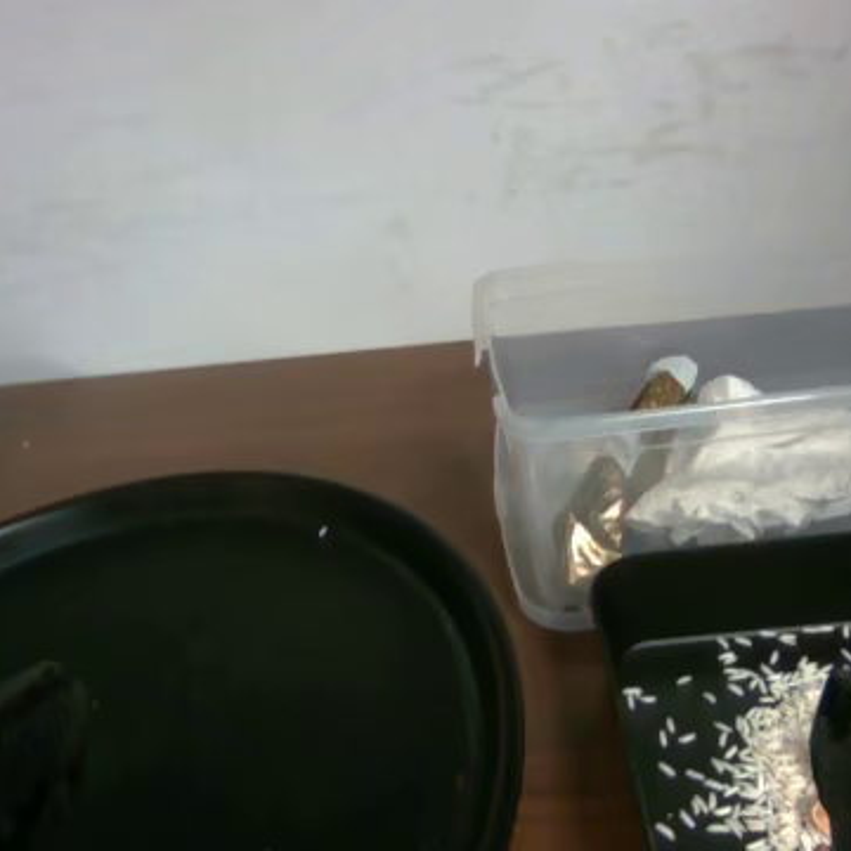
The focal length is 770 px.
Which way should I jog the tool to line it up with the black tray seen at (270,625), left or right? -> left
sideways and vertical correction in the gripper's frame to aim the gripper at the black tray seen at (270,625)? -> 3.3 inches to the left, 6.4 inches down
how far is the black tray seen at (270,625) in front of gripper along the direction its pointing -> approx. 8.4 inches
